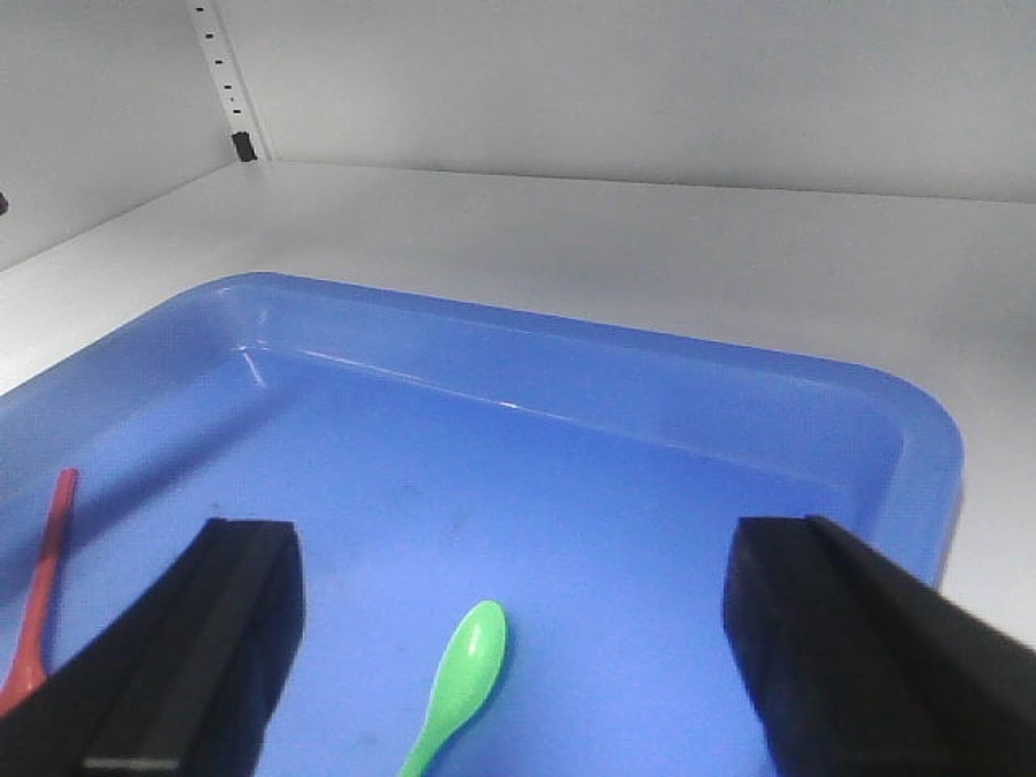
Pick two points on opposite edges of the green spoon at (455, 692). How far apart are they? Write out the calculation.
Actual size ≈ 1.3 cm
Opposite edges: (433, 683), (481, 704)
Apparent size = √((481 - 433)² + (704 - 683)²) = 52 px
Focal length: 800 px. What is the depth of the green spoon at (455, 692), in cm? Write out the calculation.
Distance = focal length · actual size / apparent size = 800 · 1.3 / 52 = 20.0 cm
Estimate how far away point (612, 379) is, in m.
0.27
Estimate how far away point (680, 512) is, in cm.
24.0
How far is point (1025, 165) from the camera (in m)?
0.36
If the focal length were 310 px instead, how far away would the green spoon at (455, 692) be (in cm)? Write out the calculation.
Distance = focal length · actual size / apparent size = 310 · 1.3 / 52 = 7.8 cm
